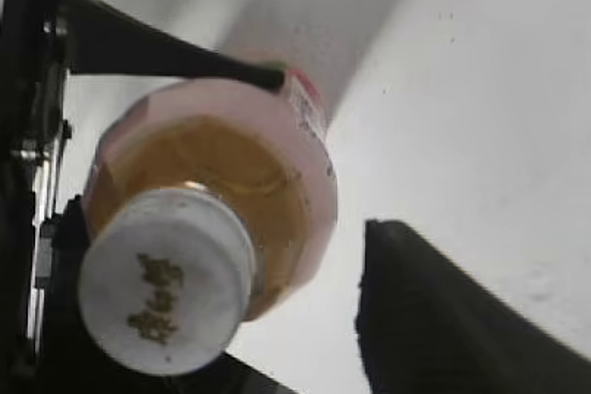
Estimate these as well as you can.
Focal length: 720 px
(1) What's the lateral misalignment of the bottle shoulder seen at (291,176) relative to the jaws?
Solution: That's 23 mm to the right.
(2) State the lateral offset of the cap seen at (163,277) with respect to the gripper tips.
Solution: Approximately 5 mm to the left.
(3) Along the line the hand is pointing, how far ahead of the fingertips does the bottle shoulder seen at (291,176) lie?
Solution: Roughly 41 mm ahead of the tips.
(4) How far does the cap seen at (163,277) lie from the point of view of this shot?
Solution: Roughly 119 mm.
